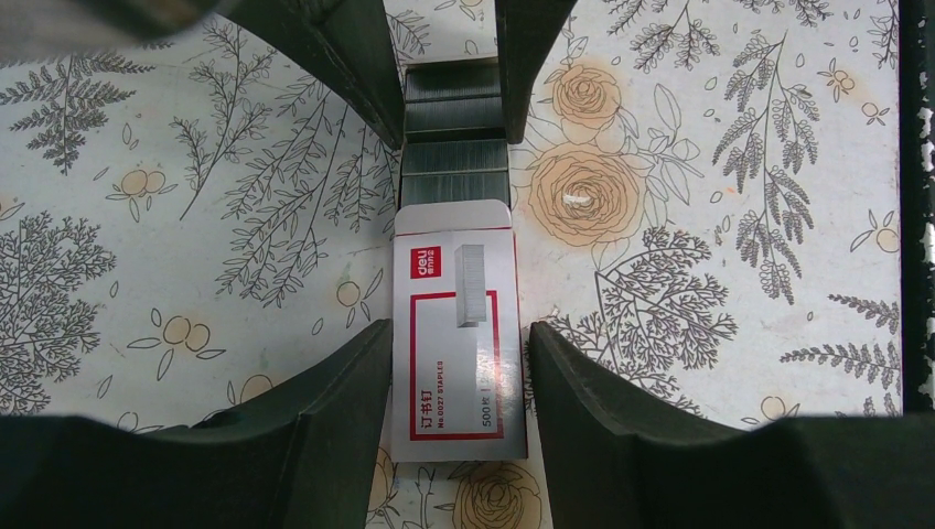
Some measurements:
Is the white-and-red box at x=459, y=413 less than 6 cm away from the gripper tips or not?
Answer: Yes
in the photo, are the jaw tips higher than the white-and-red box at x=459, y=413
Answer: Yes
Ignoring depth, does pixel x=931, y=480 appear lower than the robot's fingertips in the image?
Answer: Yes
